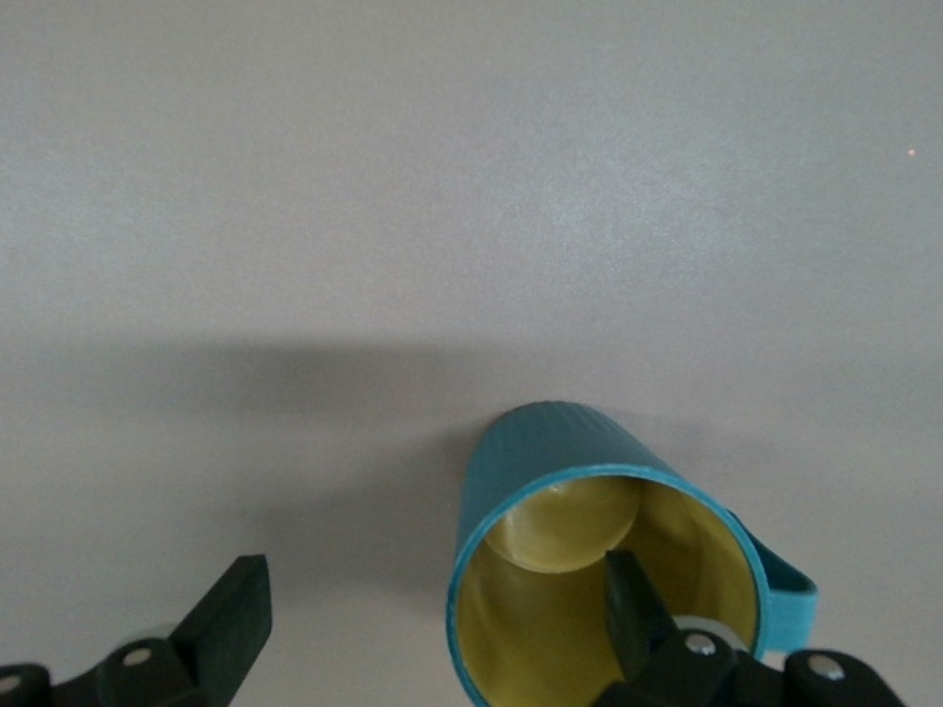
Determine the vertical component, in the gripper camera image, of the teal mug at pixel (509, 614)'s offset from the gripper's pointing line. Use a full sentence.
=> In end-effector coordinates, the vertical delta from the gripper's pointing axis to the teal mug at pixel (509, 614) is 3.6 cm down.
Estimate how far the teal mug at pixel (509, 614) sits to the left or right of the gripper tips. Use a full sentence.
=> Measured left/right from the fingertips, the teal mug at pixel (509, 614) sits 2.3 cm right.
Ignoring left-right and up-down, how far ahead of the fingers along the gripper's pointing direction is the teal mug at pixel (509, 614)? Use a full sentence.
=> The gripper's remaining advance to be level with the teal mug at pixel (509, 614) is 3.4 cm.
